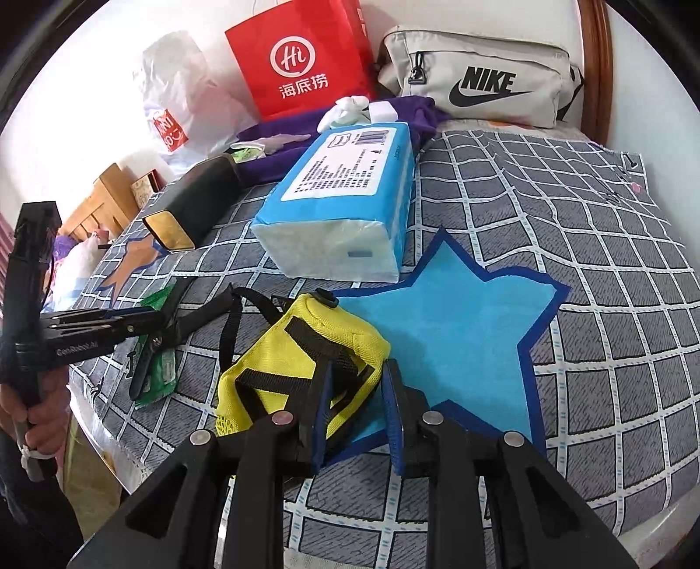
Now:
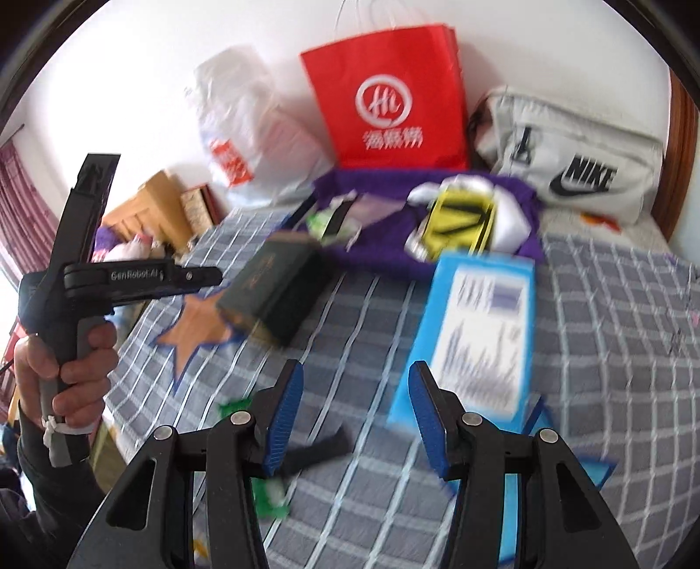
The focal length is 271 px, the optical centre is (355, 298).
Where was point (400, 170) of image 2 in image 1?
[311, 110]
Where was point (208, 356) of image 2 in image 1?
[138, 276]
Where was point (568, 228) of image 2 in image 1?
[472, 127]
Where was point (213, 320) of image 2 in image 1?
[147, 250]
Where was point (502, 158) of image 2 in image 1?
[402, 84]
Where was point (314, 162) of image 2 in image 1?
[240, 120]
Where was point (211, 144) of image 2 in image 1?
[153, 116]
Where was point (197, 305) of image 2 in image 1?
[136, 248]
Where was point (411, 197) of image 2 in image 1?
[319, 127]
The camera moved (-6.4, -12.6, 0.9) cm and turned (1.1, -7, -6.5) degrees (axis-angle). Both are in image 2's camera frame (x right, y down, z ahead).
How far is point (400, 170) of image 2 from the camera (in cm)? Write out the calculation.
In image 1: (311, 110)
Lens distortion: too large to triangulate
Depth ≈ 40.3 cm
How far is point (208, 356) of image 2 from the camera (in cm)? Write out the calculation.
In image 1: (138, 276)
Lens distortion: too large to triangulate
Depth ≈ 29.7 cm
